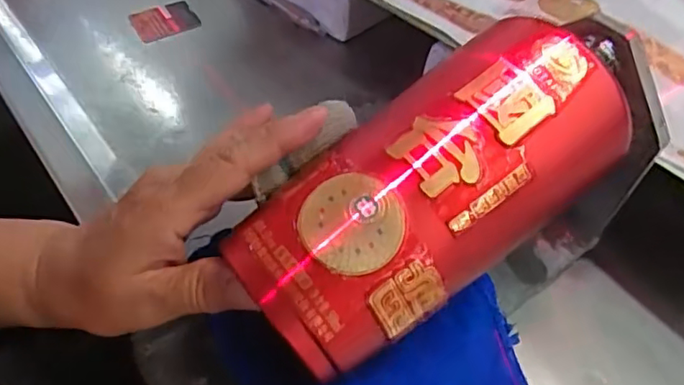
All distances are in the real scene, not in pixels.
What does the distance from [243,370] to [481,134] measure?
15.3 cm

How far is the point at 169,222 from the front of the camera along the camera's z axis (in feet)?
0.769

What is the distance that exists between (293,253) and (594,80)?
5.36 inches

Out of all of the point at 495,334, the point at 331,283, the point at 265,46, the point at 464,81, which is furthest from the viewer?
the point at 265,46

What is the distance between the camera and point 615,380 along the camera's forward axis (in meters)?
0.310

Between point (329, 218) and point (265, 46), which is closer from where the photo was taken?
point (329, 218)

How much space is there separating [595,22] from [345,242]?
16.9cm

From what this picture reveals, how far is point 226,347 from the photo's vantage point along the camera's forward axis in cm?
28.2

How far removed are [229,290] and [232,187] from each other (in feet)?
0.139

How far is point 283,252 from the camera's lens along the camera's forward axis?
0.216m

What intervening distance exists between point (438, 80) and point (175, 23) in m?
0.293

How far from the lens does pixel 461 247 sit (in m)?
0.231

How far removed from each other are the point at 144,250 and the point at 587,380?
0.755 feet

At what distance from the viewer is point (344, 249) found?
0.703 ft

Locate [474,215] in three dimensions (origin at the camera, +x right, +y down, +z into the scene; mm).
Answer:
(50, 9, 224)

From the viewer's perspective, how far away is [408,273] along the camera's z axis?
21.9cm

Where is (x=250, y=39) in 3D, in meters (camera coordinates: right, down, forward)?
(-0.076, -0.126, 0.470)

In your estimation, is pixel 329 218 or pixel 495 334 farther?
pixel 495 334

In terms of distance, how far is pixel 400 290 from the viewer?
21.9cm

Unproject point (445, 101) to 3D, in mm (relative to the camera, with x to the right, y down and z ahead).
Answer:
(41, -37, 236)

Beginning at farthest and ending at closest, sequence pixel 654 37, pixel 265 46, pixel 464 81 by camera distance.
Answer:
pixel 265 46 → pixel 654 37 → pixel 464 81

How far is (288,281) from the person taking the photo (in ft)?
0.697

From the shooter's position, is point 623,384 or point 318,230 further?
point 623,384
